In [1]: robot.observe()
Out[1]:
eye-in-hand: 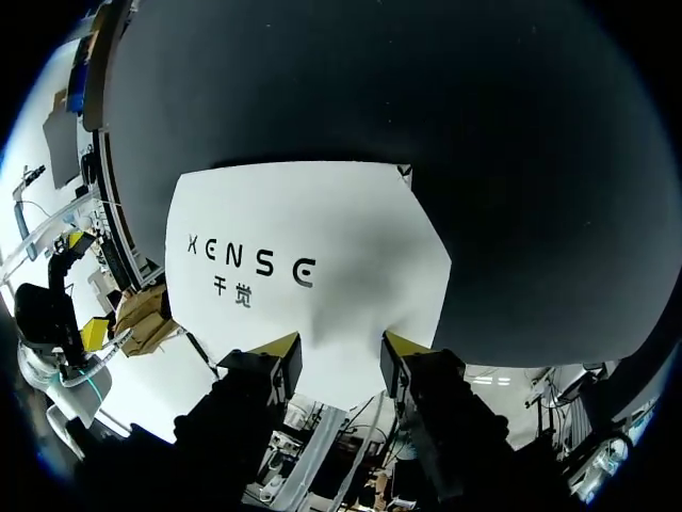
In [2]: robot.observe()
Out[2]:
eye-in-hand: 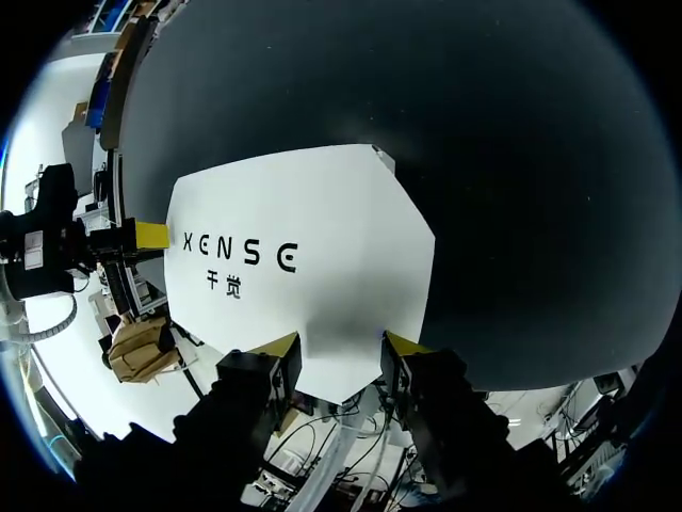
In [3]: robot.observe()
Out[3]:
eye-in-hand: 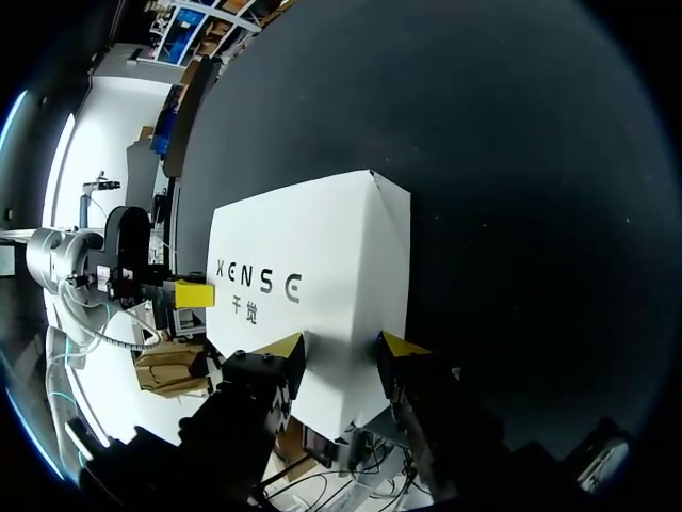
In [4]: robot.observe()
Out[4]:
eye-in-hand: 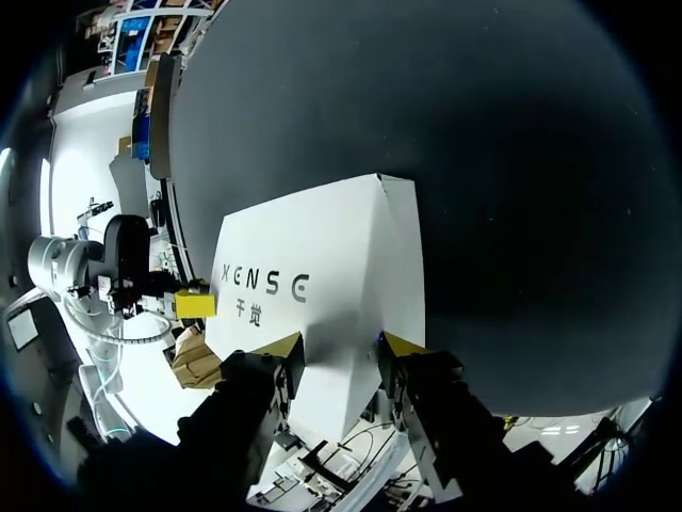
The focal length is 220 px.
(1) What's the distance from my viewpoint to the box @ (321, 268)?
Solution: 11.6 cm
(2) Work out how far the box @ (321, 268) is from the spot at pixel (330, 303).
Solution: 1.9 cm
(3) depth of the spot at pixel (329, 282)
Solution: 11.1 cm
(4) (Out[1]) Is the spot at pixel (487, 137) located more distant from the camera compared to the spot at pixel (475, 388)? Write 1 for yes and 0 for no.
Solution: 0
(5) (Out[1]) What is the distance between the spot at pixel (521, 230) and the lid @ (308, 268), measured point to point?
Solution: 14.4 cm
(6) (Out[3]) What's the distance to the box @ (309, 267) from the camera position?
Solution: 11.4 cm
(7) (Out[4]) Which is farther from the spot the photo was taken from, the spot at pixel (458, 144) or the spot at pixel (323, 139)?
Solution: The spot at pixel (323, 139)
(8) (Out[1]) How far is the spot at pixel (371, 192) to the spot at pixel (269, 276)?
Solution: 7.6 cm
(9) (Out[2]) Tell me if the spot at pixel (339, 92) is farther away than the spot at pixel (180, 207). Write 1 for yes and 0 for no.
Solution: 0
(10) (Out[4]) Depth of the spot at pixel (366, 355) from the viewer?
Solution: 10.2 cm
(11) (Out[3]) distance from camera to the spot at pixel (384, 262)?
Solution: 10.8 cm
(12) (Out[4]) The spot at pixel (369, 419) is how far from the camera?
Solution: 94.7 cm
